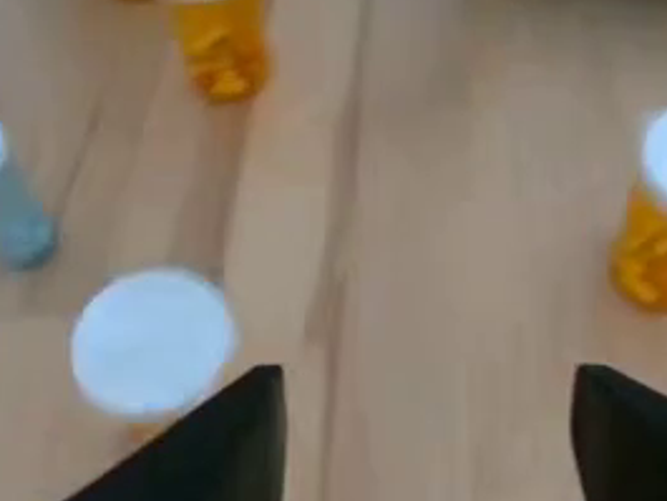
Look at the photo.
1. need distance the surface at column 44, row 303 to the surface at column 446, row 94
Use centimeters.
Approximately 18.9cm.
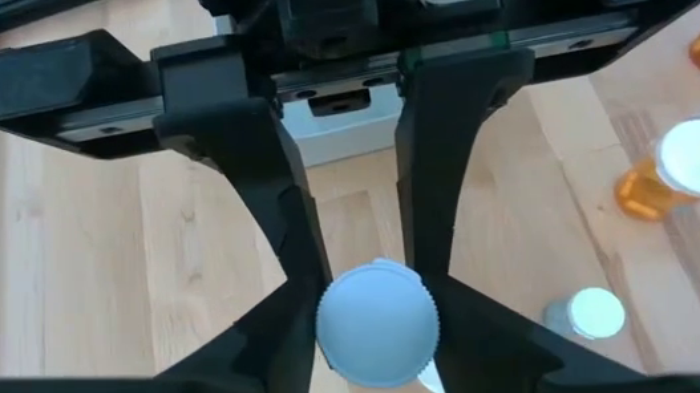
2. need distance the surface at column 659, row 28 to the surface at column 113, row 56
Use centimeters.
Approximately 14.4cm.
